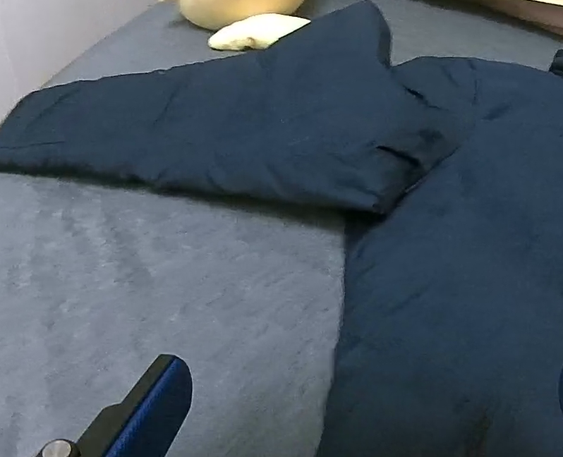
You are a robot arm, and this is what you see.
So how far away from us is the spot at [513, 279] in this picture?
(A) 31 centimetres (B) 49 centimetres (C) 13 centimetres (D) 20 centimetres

(D)

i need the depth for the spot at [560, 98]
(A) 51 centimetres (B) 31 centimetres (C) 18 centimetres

(B)

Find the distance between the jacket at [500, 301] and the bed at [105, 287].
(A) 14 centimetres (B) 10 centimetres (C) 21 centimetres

(C)

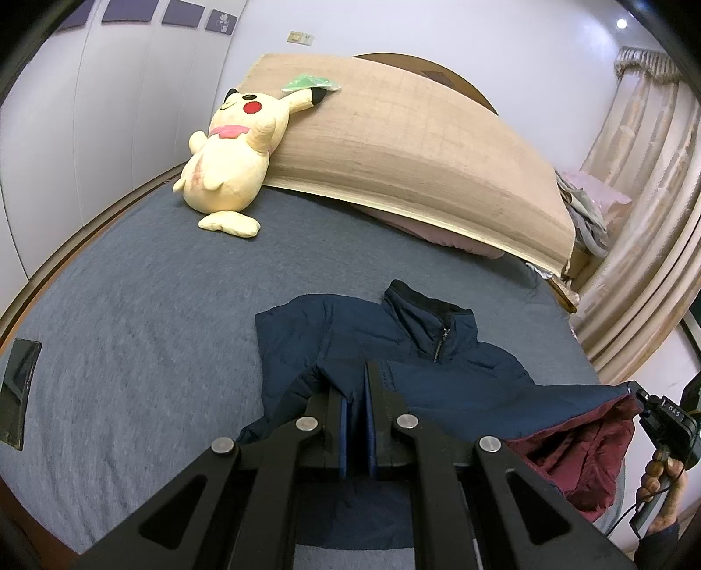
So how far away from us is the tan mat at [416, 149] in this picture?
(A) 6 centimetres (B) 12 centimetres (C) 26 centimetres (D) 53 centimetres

(D)

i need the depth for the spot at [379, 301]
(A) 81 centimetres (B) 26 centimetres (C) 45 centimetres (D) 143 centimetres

(C)

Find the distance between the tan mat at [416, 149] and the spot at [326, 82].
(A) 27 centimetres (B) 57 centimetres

(A)

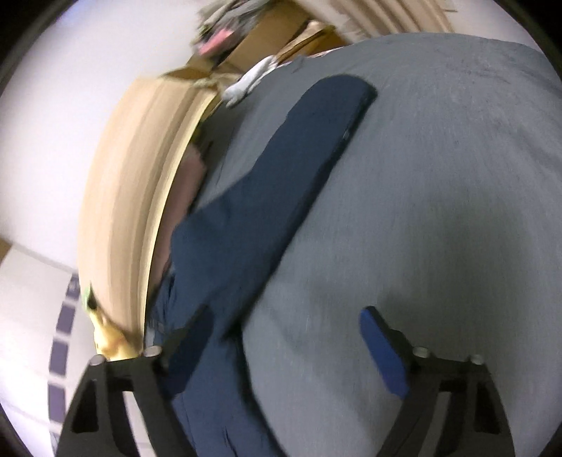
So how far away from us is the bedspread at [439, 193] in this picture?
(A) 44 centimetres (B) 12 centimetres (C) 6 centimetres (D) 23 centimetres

(B)

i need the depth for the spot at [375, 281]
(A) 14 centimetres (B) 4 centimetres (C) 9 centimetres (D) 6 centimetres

(A)

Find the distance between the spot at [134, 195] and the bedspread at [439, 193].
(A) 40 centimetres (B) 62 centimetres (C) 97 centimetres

(B)

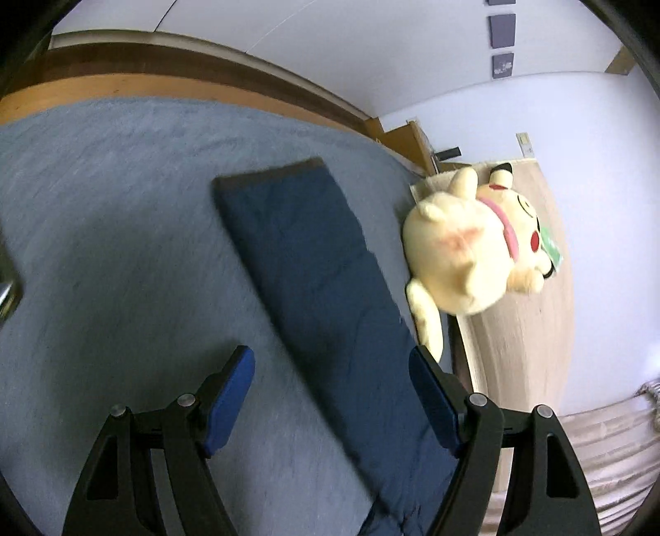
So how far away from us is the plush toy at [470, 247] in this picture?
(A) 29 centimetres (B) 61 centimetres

(A)

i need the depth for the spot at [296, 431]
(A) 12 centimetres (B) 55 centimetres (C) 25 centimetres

(A)

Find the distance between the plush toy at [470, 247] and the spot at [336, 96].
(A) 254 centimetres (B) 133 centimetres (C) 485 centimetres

(B)

